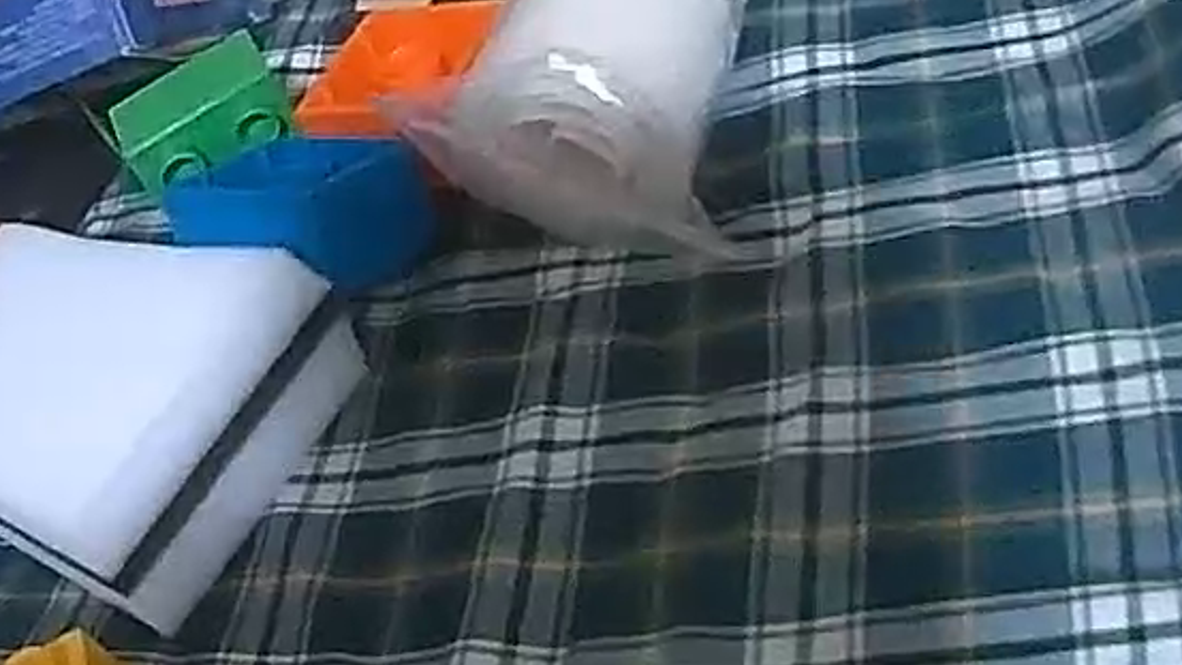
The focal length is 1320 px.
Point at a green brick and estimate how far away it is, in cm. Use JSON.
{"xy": [193, 114], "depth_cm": 23.8}
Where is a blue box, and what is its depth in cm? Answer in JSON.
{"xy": [30, 56], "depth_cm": 26.6}
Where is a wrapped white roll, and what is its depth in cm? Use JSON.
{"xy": [597, 84], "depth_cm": 18.6}
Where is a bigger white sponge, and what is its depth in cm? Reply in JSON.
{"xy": [118, 415], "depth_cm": 19.1}
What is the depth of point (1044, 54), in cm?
19.3
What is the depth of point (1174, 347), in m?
0.149
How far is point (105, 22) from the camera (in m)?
0.257
